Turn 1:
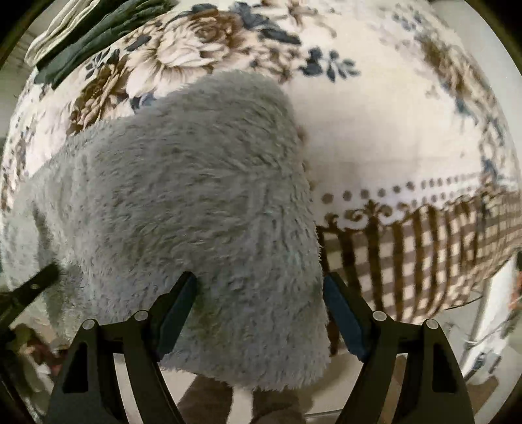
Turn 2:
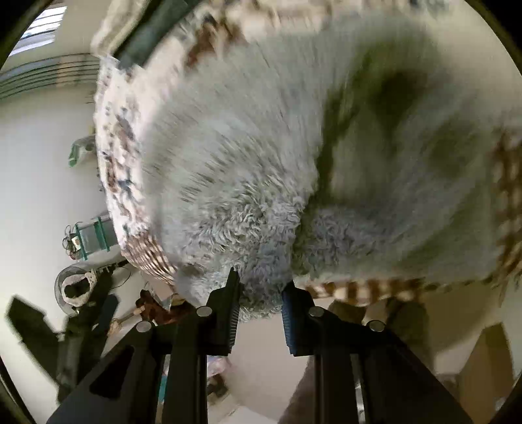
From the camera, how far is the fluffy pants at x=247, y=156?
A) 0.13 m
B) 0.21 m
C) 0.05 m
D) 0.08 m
A
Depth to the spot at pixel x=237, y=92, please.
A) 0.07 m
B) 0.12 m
B
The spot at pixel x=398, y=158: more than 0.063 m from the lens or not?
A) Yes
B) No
A
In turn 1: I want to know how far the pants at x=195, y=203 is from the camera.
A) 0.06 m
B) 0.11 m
B
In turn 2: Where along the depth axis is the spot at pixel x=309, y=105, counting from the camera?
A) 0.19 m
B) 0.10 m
B
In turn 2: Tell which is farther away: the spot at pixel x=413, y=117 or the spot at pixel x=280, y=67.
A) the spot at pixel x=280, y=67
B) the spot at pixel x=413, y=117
A
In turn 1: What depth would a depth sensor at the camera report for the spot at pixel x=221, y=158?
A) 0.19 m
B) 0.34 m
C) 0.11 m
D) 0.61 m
C
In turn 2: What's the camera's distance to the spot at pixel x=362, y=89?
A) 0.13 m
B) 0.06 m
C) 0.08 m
C
